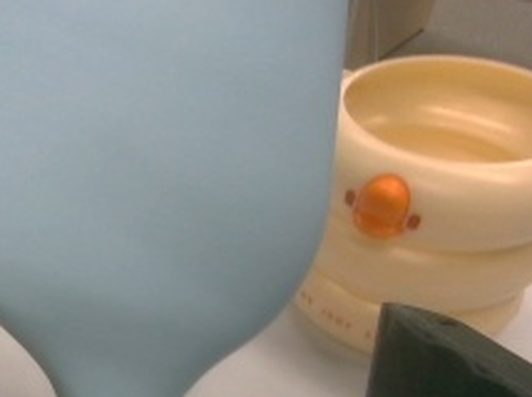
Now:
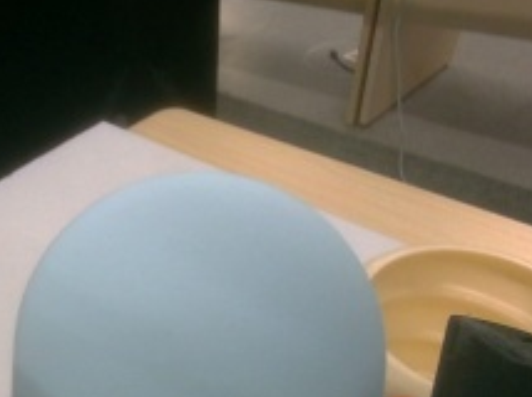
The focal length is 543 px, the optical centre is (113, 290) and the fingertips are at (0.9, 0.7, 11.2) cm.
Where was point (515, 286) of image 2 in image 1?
[496, 102]
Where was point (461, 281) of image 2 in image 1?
[439, 103]
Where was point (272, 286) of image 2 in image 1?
out of view
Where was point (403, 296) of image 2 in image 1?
[378, 123]
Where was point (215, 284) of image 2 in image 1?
out of view
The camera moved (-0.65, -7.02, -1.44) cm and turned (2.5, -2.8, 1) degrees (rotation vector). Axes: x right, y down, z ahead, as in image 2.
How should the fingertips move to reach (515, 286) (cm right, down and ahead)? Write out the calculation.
Match in image 1: (496, 102)
Lens distortion: small
Corrected for the turn = (496, 102) rotated by (-2.5, 2.8, -1) degrees = (528, 115)
Disparity in y = 115 − 286 = -171 px
Pixels from centre = 115 − 290 = -175 px
Depth = (focal length × move down − pixels from centre × move ahead) / disparity = (543 × (-7.02) − (-175) × (-1.44)) / (-171) = (-3811.86 − 252) / (-171) = -4063.86 / (-171) = 23.8 cm
Right of the camera ≈ 17.9 cm
Down from the camera ≈ -0.2 cm
From the fingertips = (right, down, depth) − fingertips = (17.9, -0.2, 23.8) − (0.9, 0.7, 11.2) = (17.0, -0.9, 12.6) cm
If I closed now, would that point be between the fingertips? no
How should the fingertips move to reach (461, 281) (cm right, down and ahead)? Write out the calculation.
Match in image 1: (439, 103)
Lens distortion: small
Corrected for the turn = (439, 103) rotated by (-2.5, 2.8, -1) degrees = (468, 118)
Disparity in y = 118 − 281 = -163 px
Pixels from centre = 118 − 290 = -172 px
Depth = (focal length × move down − pixels from centre × move ahead) / disparity = (543 × (-7.02) − (-172) × (-1.44)) / (-163) = (-3811.86 − 247.68) / (-163) = -4059.54 / (-163) = 24.9 cm
Right of the camera = (x − centre x) × depth / focal length = (461 − 113) × 24.9 / 543 = 16.0 cm
Down from the camera = (y − centre y) × depth / focal length = (281 − 290) × 24.9 / 543 = -0.4 cm
From the fingertips = (right, down, depth) − fingertips = (16.0, -0.4, 24.9) − (0.9, 0.7, 11.2) = (15.1, -1.1, 13.7) cm
If I closed now, would that point be between the fingertips? no
